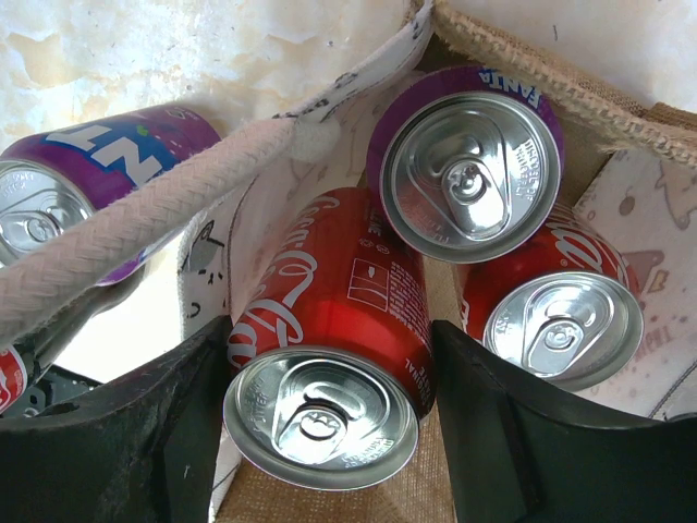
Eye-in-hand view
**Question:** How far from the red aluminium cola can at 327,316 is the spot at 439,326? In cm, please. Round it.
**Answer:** 4 cm.

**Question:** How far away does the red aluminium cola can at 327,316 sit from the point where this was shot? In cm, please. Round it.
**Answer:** 11 cm.

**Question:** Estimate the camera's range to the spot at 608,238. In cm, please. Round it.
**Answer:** 20 cm.

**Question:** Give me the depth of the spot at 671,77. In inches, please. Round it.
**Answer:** 8 in.

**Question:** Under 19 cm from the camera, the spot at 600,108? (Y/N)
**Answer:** Y.

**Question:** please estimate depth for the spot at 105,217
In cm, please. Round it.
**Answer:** 7 cm.

